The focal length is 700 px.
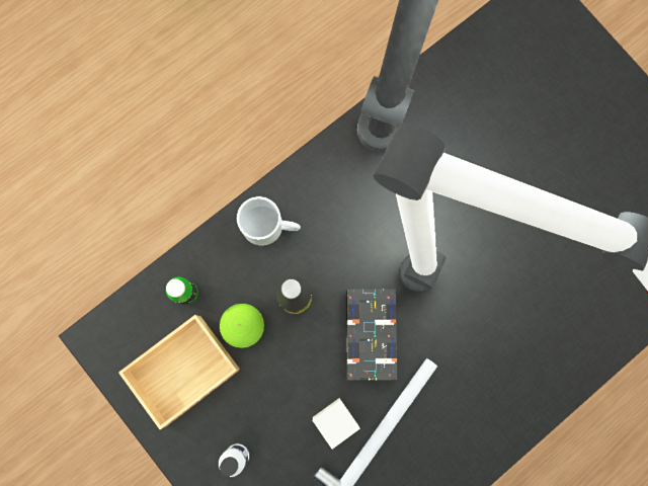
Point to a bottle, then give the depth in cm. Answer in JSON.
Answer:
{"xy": [294, 295], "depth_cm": 110.7}

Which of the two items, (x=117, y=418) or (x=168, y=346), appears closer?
(x=168, y=346)

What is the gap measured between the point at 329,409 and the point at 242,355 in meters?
0.198

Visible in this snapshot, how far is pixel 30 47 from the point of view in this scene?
7.835ft

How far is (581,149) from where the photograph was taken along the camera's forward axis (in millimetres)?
1386

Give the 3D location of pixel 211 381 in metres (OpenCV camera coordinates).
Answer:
(-0.211, 0.258, 1.310)

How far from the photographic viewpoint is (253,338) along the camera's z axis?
1.267 meters

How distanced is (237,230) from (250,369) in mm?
266

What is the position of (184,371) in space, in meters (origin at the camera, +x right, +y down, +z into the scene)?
(-0.260, 0.239, 1.313)

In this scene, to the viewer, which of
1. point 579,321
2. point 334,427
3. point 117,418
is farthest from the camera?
point 117,418

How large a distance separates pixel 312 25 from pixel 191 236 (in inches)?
51.21

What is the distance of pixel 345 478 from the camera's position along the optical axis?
1265 millimetres

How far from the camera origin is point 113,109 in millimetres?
2356

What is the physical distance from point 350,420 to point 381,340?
0.154 metres

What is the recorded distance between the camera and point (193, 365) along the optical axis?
1.315m

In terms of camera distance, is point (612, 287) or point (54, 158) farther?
point (54, 158)

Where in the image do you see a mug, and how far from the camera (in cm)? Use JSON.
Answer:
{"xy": [262, 221], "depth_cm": 135.6}

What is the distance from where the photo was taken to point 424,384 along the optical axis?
1.300 m

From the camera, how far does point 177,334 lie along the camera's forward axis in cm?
130.4

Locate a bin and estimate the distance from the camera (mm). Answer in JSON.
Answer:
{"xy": [179, 371], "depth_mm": 1313}
